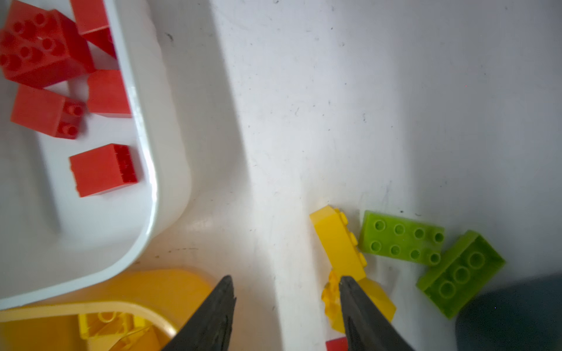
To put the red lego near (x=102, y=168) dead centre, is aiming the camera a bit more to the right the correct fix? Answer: No
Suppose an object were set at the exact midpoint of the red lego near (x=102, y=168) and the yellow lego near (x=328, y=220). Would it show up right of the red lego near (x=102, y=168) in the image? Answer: Yes
